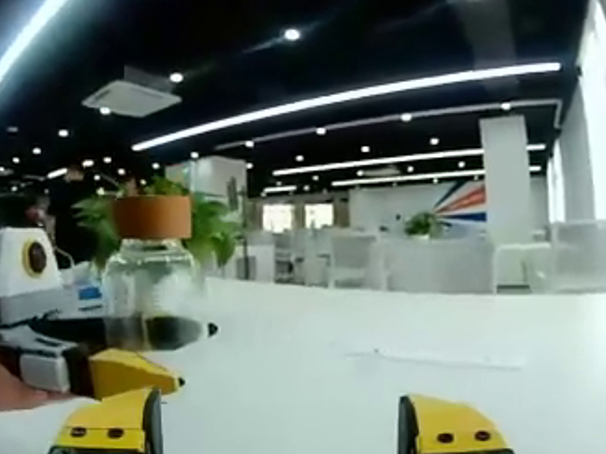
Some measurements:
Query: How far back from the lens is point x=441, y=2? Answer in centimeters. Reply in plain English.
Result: Point x=441, y=2 has a depth from the camera of 273.7 cm.
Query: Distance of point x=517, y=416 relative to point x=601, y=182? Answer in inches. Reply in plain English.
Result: The estimated distance from point x=517, y=416 to point x=601, y=182 is 143.1 in.
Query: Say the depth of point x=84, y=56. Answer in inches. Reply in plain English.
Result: The distance between the lens and point x=84, y=56 is 127.0 in.
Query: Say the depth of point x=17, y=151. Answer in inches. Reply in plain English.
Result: Looking through the camera, point x=17, y=151 is about 185.8 in away.
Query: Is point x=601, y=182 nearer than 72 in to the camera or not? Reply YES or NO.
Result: NO.
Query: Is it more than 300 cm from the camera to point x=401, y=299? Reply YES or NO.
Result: NO.
